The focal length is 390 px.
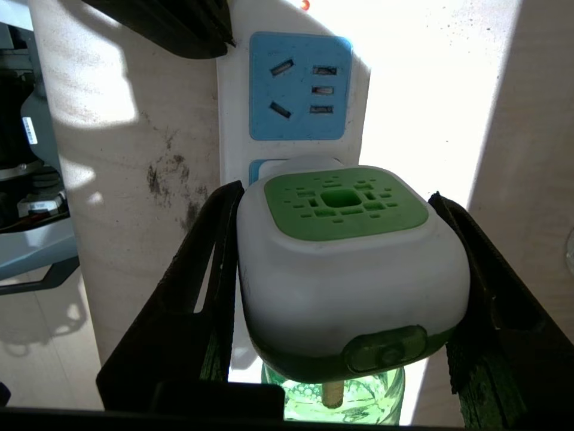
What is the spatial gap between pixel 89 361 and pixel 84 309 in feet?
0.578

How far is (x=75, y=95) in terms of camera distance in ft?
0.513

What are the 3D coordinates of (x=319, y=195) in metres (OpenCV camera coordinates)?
(0.008, -0.005, 0.096)

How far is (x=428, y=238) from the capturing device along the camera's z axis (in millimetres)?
83

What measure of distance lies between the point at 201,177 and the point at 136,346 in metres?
0.113

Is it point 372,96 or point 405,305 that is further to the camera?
point 372,96

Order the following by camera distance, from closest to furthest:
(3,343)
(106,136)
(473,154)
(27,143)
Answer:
(106,136) → (473,154) → (27,143) → (3,343)

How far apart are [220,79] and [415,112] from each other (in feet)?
0.306

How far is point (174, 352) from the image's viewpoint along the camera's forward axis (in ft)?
0.222

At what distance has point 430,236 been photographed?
0.084 m

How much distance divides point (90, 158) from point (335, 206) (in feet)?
0.390

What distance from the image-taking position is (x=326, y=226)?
0.086 meters

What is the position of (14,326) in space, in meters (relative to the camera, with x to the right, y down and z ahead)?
(-0.699, 0.285, 1.019)

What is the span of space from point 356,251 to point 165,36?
0.245 ft

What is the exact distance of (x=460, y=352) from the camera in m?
0.090

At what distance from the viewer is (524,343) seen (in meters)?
0.070

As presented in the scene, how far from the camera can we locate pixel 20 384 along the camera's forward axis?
1.086 meters

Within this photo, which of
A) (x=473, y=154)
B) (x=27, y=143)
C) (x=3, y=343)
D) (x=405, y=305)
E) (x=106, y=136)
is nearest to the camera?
(x=405, y=305)

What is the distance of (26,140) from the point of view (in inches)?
26.08

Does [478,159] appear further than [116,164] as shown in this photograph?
Yes

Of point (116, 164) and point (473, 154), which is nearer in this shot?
point (116, 164)

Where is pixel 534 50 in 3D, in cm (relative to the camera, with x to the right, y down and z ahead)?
(12.2, -8.1, 18.3)

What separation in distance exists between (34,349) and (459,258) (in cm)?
125.3
